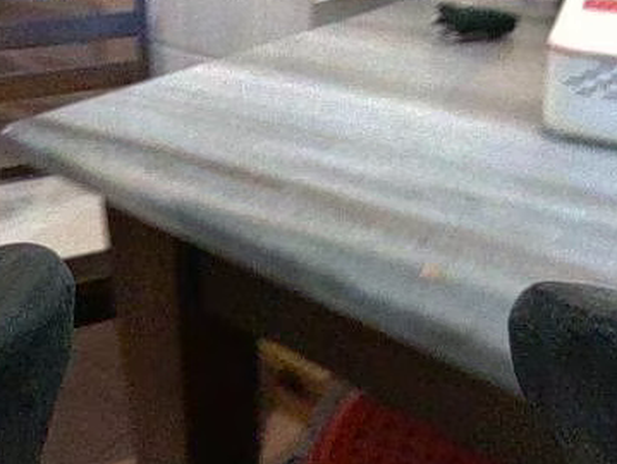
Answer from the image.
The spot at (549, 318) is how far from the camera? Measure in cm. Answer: 9.8 cm
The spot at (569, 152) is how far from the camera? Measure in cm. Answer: 39.2 cm
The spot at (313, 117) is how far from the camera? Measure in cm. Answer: 42.7 cm
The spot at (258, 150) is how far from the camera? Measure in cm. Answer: 38.4 cm
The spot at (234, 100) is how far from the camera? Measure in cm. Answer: 45.3 cm
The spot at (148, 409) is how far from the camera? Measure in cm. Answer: 49.9 cm
